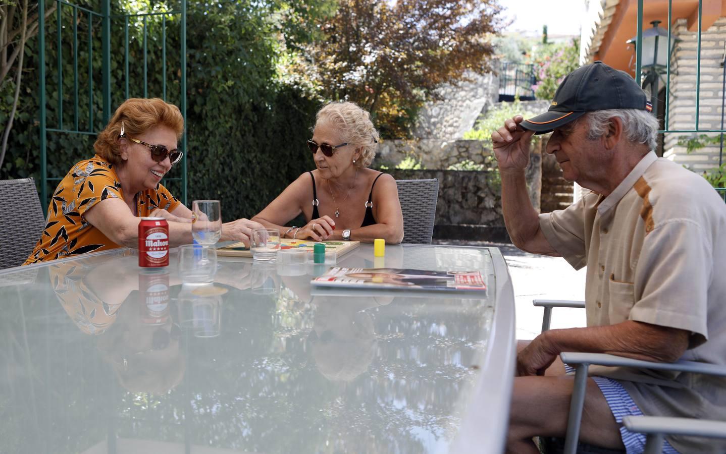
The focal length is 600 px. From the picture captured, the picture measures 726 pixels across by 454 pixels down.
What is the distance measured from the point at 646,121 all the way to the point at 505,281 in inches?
24.3

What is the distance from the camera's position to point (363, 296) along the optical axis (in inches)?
64.2

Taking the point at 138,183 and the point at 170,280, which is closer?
the point at 170,280

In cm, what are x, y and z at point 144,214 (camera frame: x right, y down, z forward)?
(-107, -6, 294)

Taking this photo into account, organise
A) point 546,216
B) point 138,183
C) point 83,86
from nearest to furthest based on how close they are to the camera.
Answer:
point 546,216, point 138,183, point 83,86

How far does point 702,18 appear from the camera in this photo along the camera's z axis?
6.96 metres

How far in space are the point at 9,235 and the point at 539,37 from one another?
139 ft

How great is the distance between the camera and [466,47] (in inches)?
476

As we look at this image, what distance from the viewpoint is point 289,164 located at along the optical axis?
435 inches

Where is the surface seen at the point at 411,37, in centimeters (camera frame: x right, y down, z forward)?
(93, -361, 1144)

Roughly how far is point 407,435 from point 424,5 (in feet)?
38.8

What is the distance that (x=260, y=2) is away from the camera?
26.0ft

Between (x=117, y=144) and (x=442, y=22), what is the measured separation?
400 inches

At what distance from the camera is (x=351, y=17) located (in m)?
11.2

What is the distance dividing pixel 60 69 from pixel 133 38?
4.76 ft

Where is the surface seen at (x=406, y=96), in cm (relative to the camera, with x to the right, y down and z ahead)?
(81, -245, 1127)

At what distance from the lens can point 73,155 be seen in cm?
492

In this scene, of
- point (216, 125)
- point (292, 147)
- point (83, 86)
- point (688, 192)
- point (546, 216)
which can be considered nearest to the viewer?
point (688, 192)

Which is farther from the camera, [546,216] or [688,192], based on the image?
[546,216]

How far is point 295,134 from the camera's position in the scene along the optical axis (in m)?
11.0

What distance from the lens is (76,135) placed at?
16.1ft

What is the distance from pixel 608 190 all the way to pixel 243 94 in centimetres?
696

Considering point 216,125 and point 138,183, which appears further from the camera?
point 216,125
